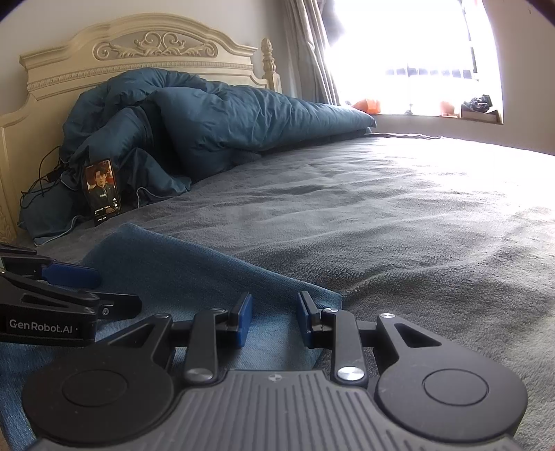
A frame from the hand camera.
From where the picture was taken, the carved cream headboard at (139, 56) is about eighty-three centimetres away.
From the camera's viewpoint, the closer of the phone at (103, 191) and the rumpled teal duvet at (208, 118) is the phone.
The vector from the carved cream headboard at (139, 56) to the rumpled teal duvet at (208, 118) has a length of sixty-nine centimetres.
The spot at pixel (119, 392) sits four centimetres from the camera.
